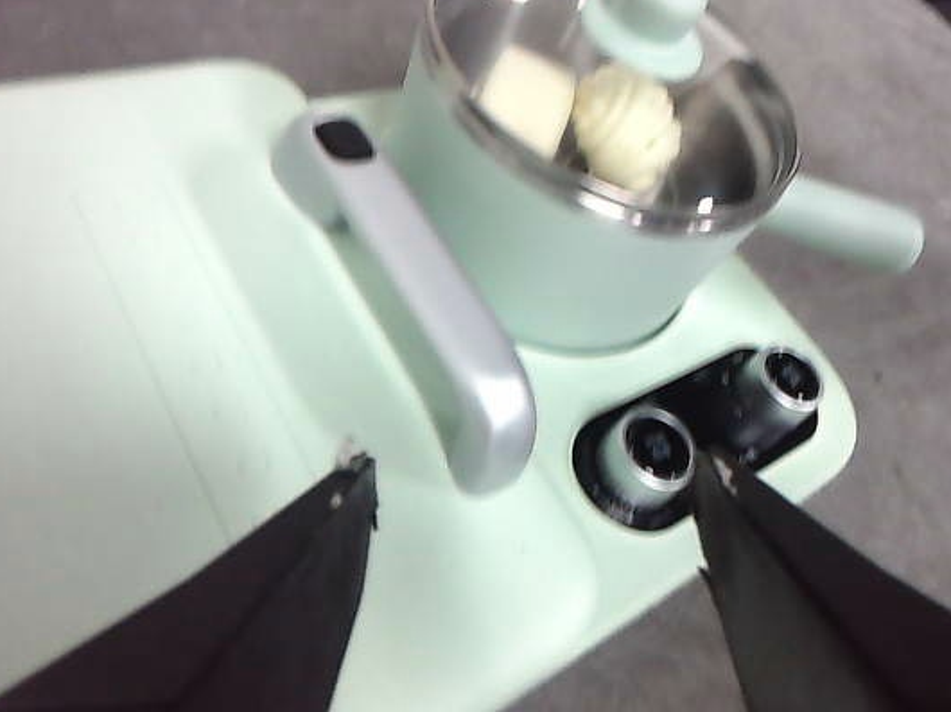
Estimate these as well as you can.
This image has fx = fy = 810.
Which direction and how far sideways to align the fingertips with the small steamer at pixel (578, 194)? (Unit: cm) right: 1.2 centimetres
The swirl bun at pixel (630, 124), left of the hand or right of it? right
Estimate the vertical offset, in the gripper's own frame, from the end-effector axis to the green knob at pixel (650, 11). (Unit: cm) up: 6.0 centimetres
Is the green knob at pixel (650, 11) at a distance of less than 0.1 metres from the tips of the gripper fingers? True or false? false
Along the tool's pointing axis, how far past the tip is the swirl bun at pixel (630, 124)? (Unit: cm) 22.1 centimetres
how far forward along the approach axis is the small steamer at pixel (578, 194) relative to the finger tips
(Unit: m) 0.153 metres
